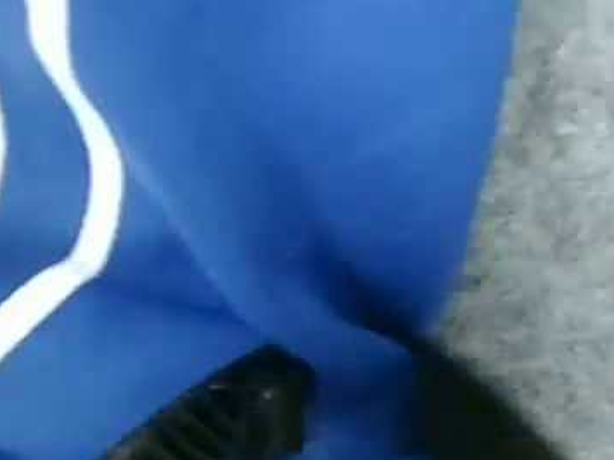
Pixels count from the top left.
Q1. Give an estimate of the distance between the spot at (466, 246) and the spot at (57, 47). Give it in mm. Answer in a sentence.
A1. My estimate is 65mm.

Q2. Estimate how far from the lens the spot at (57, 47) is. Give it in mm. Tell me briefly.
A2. Somewhere near 111mm.

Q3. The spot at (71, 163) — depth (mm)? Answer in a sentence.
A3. It's roughly 121mm from the lens.

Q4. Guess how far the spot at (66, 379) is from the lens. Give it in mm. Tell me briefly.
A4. Looks like 138mm.

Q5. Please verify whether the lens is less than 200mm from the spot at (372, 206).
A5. Yes

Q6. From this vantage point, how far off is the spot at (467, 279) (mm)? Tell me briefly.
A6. Around 124mm.

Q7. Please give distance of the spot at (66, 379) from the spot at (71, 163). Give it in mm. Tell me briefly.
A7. ~41mm

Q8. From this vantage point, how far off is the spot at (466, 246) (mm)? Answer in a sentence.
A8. It's 120mm away.

